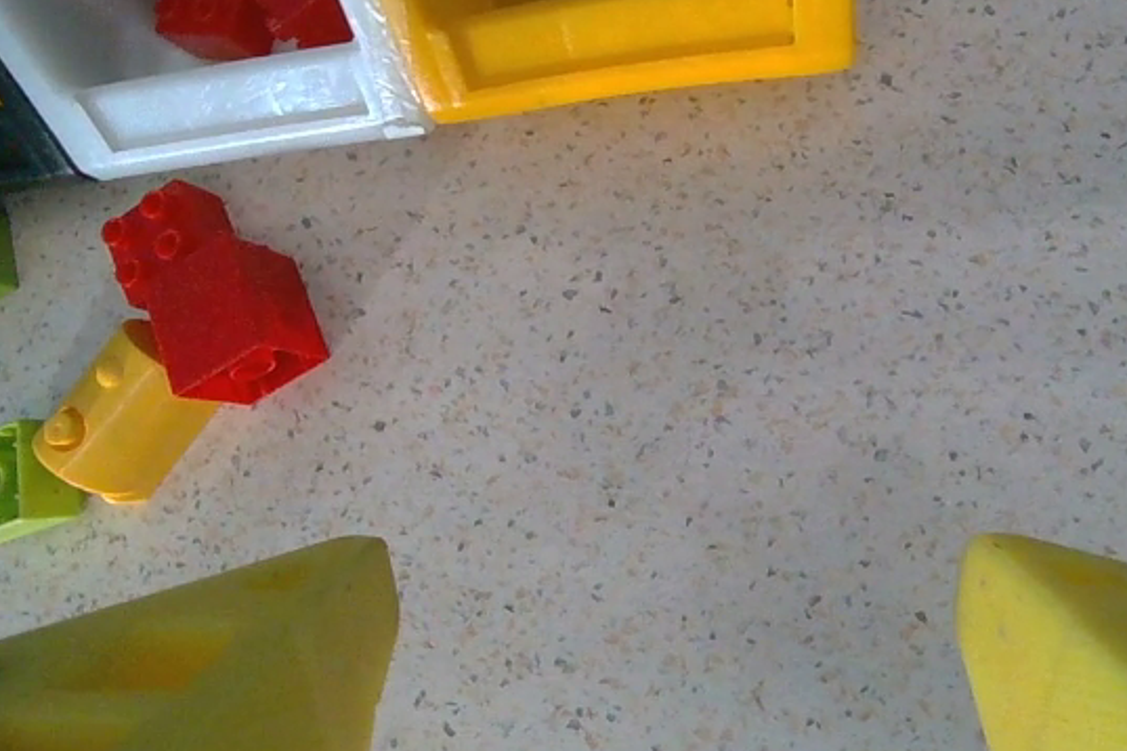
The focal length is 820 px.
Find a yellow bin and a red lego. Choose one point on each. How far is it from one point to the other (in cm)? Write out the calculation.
Yellow bin: pixel (498, 36), depth ≈ 21.7 cm
Red lego: pixel (177, 215), depth ≈ 25.9 cm
Offset in the image plane ≈ 11.9 cm
Depth offset = 25.9 - 21.7 = 4.2 cm
Straight-line distance = √(offset in the image plane² + depth offset²) = √(11.9² + 4.2²) = 12.6 cm
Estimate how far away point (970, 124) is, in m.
0.227
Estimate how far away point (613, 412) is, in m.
0.232
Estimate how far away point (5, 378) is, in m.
0.286
